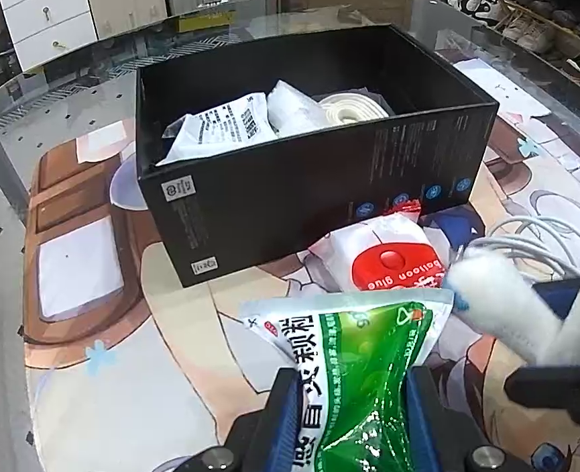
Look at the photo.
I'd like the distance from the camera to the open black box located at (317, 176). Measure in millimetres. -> 185 millimetres
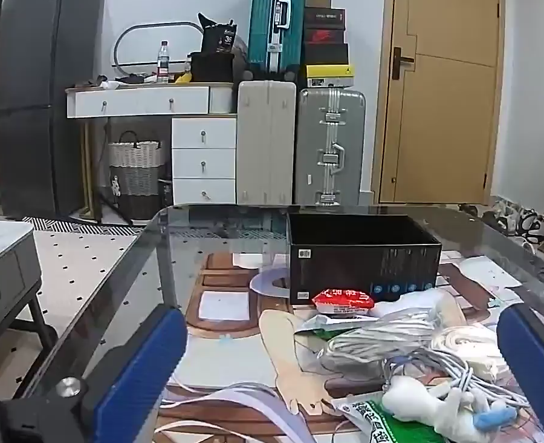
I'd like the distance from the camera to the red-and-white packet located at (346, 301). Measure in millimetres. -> 354 millimetres
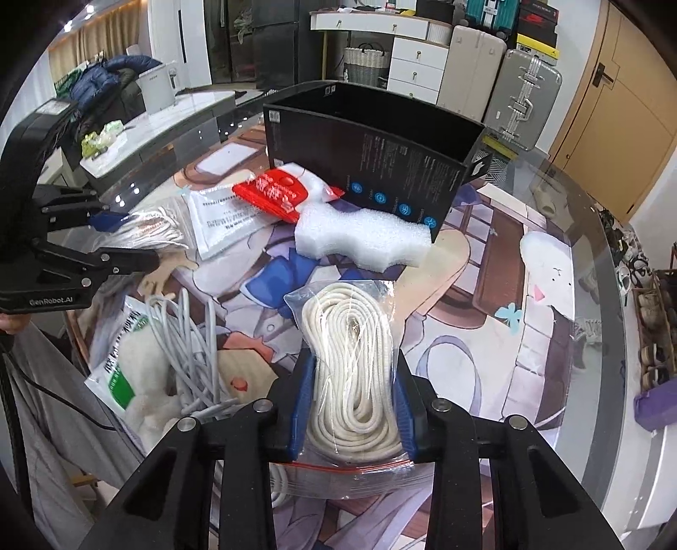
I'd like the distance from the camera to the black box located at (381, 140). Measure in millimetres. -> 151 millimetres
